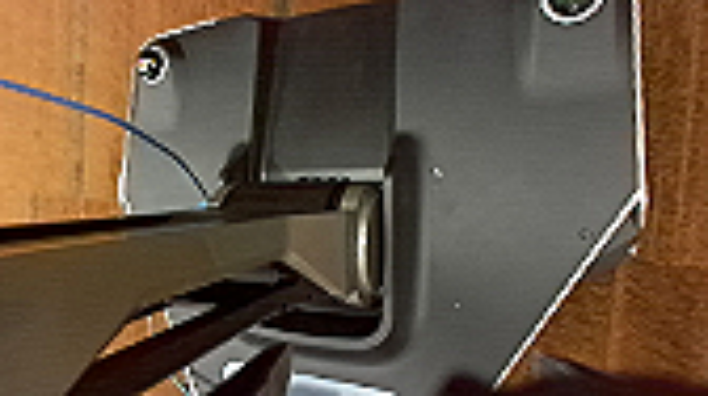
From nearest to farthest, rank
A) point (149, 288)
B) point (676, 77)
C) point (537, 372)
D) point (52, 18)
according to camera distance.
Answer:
point (537, 372) → point (149, 288) → point (676, 77) → point (52, 18)

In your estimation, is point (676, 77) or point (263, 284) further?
point (676, 77)

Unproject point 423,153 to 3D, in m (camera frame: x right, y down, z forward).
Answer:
(0.076, -0.048, 0.409)

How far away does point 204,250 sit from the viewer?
0.197 metres

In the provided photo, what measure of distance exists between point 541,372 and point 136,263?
0.160 metres

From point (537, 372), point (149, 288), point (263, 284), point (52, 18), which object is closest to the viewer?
point (537, 372)

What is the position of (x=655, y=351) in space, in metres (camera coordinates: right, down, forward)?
(0.460, 0.235, 0.579)

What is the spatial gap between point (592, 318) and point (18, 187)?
144.3 cm

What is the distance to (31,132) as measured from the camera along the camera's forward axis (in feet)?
3.499

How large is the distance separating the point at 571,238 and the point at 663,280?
357 millimetres

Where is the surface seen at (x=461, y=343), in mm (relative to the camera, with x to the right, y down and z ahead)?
(107, 145, 378)

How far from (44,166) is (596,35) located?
1.290m

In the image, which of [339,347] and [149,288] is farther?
[339,347]

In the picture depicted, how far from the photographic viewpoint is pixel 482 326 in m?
0.375

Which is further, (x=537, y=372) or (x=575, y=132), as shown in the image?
(x=575, y=132)

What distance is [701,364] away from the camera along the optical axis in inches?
21.95

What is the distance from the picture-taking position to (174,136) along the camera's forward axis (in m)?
0.536

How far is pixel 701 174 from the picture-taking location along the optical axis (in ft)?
1.829

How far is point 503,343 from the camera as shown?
0.368 metres

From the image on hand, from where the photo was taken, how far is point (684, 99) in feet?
1.829

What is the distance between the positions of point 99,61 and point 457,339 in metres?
1.076

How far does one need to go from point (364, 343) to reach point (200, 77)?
41.3cm

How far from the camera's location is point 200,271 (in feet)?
0.642
